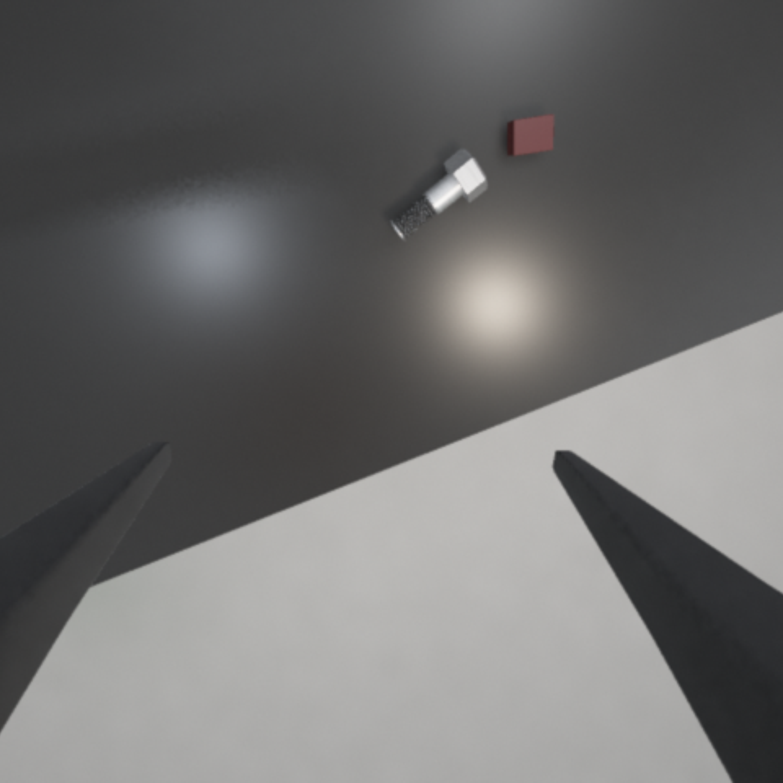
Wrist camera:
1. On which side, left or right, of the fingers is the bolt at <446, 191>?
The bolt at <446, 191> lies to the gripper's right.
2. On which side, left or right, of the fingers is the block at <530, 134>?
The block at <530, 134> lies to the gripper's right.
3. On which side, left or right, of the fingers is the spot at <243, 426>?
The spot at <243, 426> lies to the gripper's left.
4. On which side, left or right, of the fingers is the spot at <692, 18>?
The spot at <692, 18> lies to the gripper's right.
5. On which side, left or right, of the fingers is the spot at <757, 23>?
The spot at <757, 23> lies to the gripper's right.
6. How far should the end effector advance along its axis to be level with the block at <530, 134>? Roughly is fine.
The forward distance from the fingertips along the gripper's pointing direction to the block at <530, 134> is 28cm.
